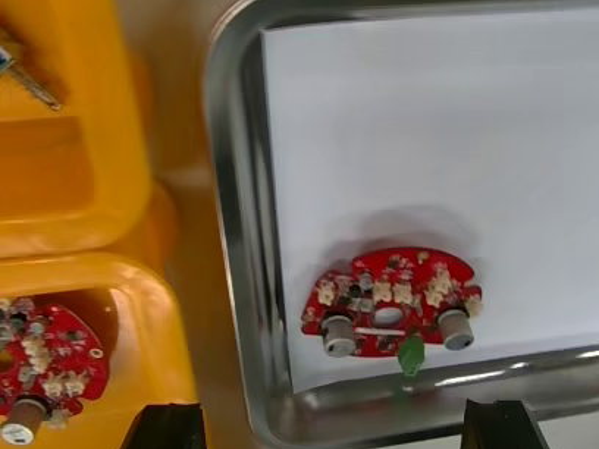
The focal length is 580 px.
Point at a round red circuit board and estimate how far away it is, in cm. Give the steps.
Position in the image: (388, 298)
Opposite edges: (301, 322), (475, 282)
Span in pixels = √((475 − 301)² + (322 − 282)²) = 179 px
Actual span ≈ 9.2 cm
Depth = focal length × actual span / span in pixels = 580 × 9.2 / 179 = 29.8 cm
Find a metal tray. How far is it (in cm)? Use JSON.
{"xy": [234, 90], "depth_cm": 21.9}
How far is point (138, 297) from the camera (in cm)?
20.0
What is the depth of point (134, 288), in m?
0.198
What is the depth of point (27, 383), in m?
0.278
